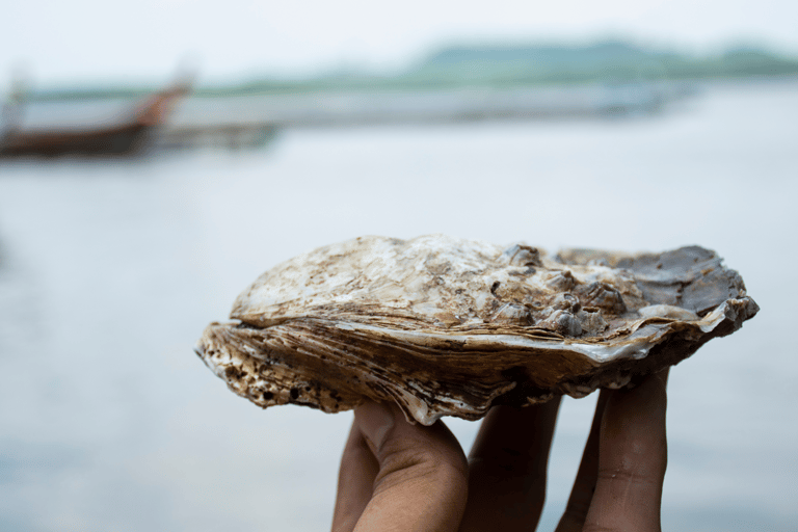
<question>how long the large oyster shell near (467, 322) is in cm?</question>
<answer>roughly 13.3 cm</answer>
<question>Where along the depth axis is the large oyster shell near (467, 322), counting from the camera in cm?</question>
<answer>roughly 21.3 cm</answer>
